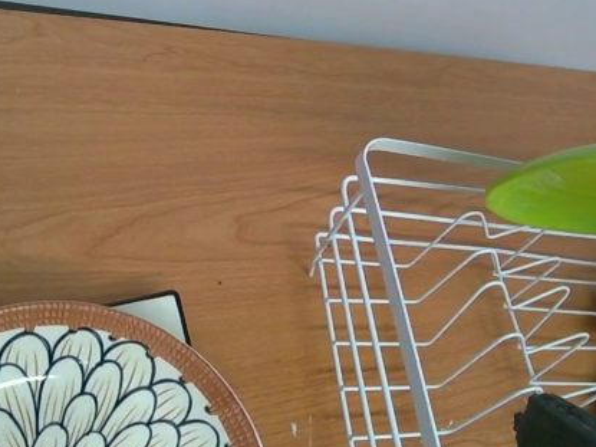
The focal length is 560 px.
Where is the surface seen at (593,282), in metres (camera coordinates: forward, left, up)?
(0.556, -0.277, -0.055)

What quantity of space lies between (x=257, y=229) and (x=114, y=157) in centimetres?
11.6

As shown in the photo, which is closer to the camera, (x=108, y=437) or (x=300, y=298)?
(x=108, y=437)

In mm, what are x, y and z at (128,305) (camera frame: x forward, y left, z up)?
(321, 99, -48)

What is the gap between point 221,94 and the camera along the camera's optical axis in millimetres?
465

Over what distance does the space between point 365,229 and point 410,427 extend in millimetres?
154

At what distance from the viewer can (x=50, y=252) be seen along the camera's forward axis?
338mm

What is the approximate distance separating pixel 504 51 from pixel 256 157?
38.0 centimetres

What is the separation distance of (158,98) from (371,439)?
0.289 meters

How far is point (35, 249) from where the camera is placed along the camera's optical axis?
33.5 centimetres

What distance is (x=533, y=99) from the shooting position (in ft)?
2.193

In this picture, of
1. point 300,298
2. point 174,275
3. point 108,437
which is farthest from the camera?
point 300,298

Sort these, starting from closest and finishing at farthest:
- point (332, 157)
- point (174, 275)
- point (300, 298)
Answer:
point (174, 275) < point (300, 298) < point (332, 157)

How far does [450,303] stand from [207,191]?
214mm

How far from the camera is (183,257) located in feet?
1.237

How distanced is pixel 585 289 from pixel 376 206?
0.327 metres

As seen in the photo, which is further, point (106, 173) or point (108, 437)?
point (106, 173)

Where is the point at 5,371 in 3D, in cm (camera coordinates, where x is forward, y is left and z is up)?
(26.1, 14.4, -7.3)

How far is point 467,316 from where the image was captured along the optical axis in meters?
0.465

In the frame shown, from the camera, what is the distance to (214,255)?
38.9 centimetres

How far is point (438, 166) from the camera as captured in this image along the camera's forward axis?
21.27 inches

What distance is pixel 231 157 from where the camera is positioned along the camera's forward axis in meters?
0.437
